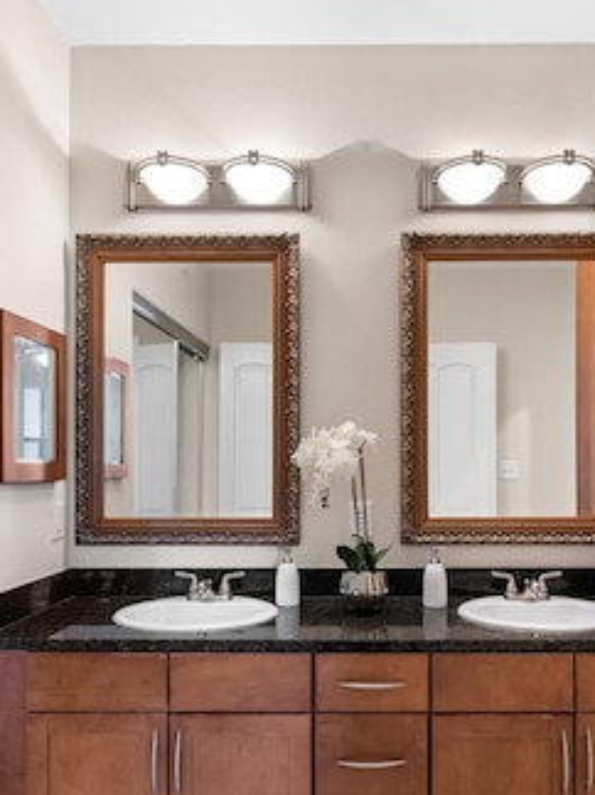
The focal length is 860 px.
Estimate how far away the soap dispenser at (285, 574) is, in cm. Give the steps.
Opposite edges: (287, 547), (287, 608)
True size ~ 19.2 cm
Size in pixels = 608 - 547 = 61 px
Distance = focal length * true size / size in pixels = 860 * 19.2 / 61 = 270.7 cm
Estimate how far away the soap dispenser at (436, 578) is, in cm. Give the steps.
Opposite edges: (435, 547), (435, 609)
True size ~ 19.6 cm
Size in pixels = 609 - 547 = 62 px
Distance = focal length * true size / size in pixels = 860 * 19.6 / 62 = 271.9 cm
